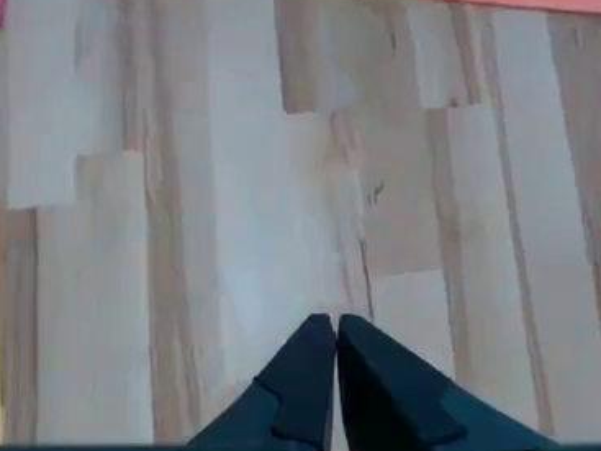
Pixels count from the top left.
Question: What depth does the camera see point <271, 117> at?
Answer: roughly 35.3 cm

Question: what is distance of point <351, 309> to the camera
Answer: roughly 32.6 cm

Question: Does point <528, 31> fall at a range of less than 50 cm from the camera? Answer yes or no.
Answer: yes

